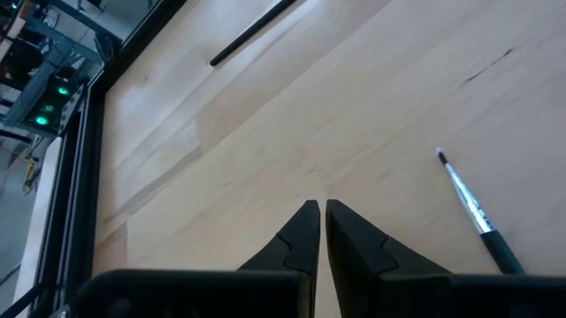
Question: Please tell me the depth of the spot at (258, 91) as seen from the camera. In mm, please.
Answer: Looks like 212 mm.

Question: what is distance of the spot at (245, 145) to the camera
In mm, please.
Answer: 200 mm.

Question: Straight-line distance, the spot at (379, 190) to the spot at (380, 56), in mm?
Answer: Around 78 mm.

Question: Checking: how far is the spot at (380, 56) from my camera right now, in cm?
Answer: It's about 16.2 cm away.

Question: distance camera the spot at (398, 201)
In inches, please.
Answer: Somewhere near 5.1 in.

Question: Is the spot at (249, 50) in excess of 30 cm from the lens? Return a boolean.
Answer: False

